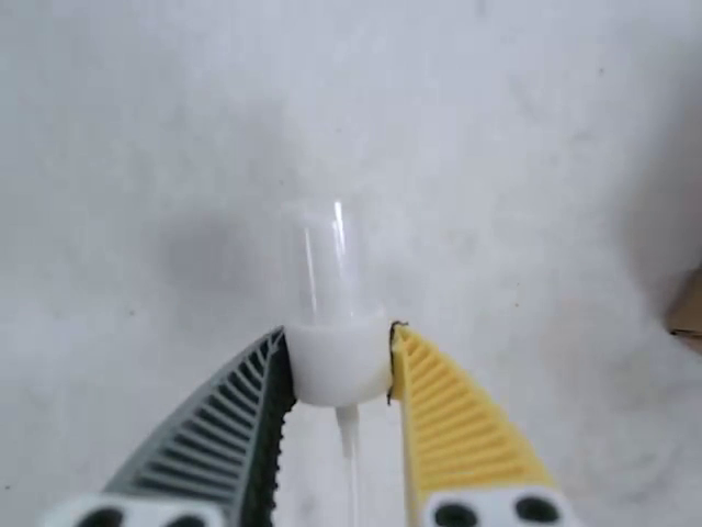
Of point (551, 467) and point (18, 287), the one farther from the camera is point (551, 467).
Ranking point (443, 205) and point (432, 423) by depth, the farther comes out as point (443, 205).
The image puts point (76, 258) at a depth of 13.4 cm.
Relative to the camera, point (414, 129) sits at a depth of 14.5 cm.
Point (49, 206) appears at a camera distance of 13.3 cm.
